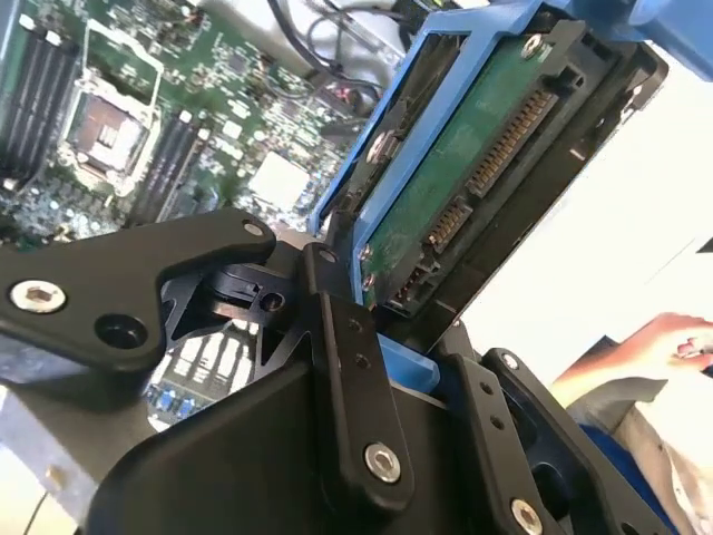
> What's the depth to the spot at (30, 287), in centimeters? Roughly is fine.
Around 6 centimeters
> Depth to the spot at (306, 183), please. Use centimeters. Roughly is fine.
Around 44 centimeters
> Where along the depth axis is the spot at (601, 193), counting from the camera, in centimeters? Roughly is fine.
Around 48 centimeters
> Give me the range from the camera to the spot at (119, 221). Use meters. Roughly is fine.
Around 0.45 meters
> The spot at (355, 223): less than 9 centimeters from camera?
No
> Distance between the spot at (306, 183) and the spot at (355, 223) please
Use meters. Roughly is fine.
Around 0.31 meters
